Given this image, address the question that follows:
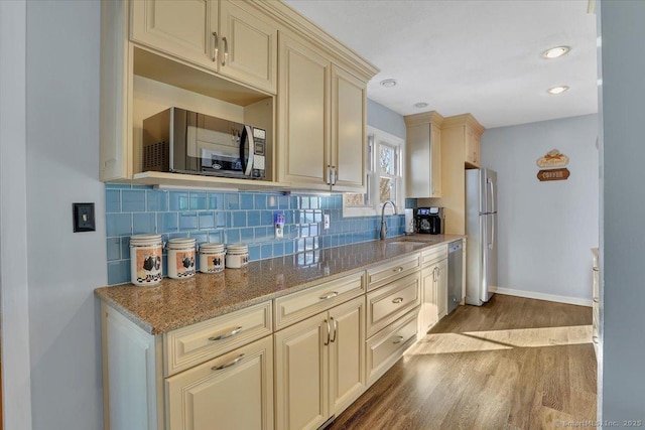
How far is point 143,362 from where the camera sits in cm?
104

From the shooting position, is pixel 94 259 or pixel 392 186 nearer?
pixel 94 259

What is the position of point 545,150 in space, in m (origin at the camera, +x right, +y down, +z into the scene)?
(2.88, -0.83, 4.07)

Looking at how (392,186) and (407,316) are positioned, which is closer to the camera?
(407,316)

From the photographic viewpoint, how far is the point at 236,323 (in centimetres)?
120

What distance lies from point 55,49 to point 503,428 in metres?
2.81

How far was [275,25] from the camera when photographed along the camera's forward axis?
1739mm

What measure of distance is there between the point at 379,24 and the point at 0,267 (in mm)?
2174

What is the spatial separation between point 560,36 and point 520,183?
262 cm

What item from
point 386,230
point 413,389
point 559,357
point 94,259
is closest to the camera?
point 94,259

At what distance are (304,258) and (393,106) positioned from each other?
2187 mm

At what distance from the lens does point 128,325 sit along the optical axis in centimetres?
114

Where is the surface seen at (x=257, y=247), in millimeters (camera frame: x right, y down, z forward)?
(-422, 209, 2047)

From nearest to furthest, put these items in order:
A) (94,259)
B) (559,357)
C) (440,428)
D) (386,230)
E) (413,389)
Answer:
1. (94,259)
2. (440,428)
3. (413,389)
4. (559,357)
5. (386,230)

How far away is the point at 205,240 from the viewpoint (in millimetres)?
1758

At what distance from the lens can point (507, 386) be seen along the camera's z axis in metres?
2.15

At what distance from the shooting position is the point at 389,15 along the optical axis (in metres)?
1.81

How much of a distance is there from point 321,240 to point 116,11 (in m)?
1.88

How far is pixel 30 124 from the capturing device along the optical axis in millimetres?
1210

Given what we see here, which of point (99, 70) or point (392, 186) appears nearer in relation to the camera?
point (99, 70)

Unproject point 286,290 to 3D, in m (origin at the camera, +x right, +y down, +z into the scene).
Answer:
(-0.16, 0.33, 1.39)

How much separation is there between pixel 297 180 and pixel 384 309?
108cm

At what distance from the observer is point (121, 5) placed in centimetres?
121
